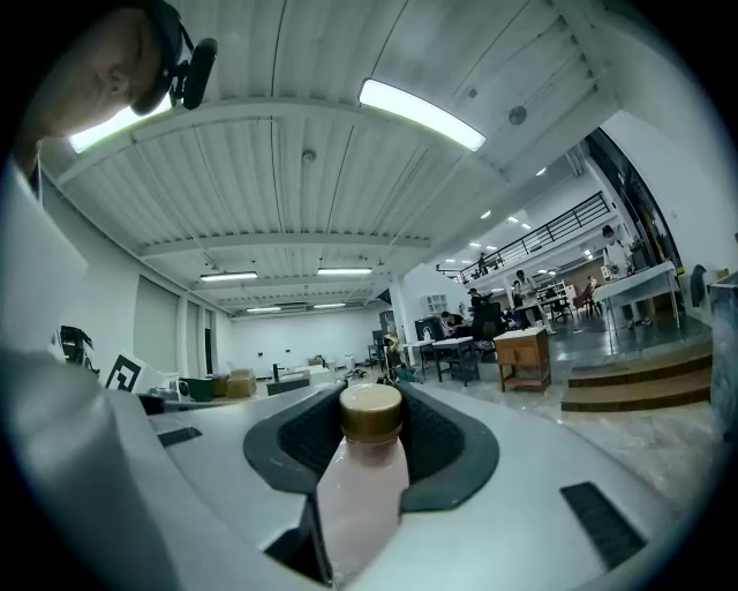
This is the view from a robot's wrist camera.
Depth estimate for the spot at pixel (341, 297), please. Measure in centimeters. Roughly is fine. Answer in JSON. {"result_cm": 568}
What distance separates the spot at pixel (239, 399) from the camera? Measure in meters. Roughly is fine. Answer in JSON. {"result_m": 3.23}
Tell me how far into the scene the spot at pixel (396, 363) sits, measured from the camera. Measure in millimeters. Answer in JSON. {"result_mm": 3580}
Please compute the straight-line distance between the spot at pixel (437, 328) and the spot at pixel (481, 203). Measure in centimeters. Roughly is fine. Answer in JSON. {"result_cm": 302}
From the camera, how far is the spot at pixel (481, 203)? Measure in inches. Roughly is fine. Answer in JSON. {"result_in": 90}
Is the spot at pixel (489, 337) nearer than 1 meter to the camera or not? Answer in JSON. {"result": false}
